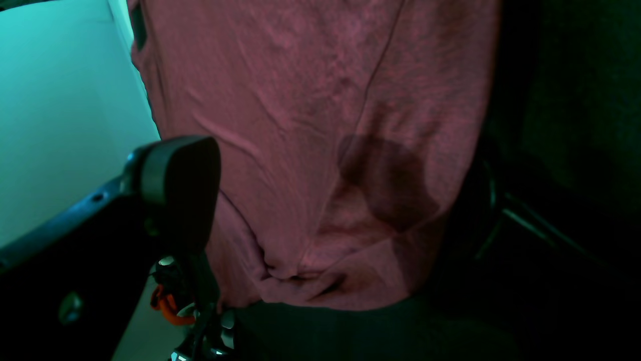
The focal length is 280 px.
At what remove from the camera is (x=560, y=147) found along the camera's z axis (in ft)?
0.24

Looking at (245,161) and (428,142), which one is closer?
(428,142)

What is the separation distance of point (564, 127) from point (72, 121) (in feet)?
3.04

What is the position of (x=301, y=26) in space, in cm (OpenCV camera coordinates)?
(-1.0, -7.7, 13.7)

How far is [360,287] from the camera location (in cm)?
15.3

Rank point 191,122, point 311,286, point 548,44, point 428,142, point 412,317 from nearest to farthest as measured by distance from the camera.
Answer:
point 548,44 < point 428,142 < point 412,317 < point 311,286 < point 191,122

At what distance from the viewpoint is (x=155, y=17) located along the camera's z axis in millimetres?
333

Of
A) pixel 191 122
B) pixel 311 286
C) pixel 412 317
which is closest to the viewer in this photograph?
pixel 412 317

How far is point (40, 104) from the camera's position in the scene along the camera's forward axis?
0.66 metres

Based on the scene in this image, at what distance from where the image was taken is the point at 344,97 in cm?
12.6

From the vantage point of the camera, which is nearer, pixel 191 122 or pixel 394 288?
pixel 394 288

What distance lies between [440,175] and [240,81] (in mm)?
165

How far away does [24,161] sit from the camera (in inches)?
23.94

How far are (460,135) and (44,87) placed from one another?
97.4 centimetres

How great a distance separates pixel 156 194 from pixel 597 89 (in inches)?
4.27

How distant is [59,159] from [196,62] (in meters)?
0.62

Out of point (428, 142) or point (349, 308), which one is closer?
point (428, 142)

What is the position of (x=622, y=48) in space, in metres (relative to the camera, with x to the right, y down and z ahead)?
(0.067, -0.030, 0.060)

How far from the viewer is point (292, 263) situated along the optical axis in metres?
0.21

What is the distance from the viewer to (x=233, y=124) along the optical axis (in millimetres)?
237

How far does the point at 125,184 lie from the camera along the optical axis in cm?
6.4

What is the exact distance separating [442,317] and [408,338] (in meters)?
0.03

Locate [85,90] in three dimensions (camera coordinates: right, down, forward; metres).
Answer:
(-0.625, -0.240, 0.720)
